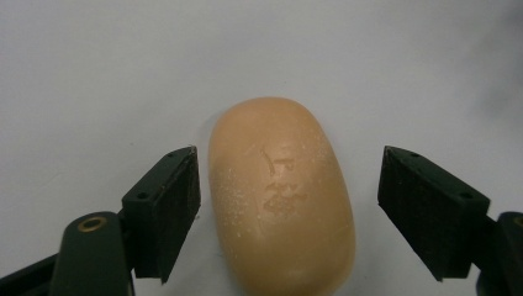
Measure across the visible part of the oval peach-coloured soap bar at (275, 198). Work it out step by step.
Physical span ≈ 5.5 cm
Edge pixels: (214, 209), (344, 187)
Span in the image = sqrt((344 - 214)^2 + (209 - 187)^2) = 132 px
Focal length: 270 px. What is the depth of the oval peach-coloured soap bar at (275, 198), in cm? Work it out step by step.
Distance from the camera = focal length * physical span / span in the image = 270 * 5.5 / 132 = 11.2 cm
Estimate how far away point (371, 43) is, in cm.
17.2
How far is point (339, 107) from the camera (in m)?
0.151
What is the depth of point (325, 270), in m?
0.099
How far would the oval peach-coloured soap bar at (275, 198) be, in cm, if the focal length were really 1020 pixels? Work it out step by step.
Distance from the camera = focal length * physical span / span in the image = 1020 * 5.5 / 132 = 42.5 cm
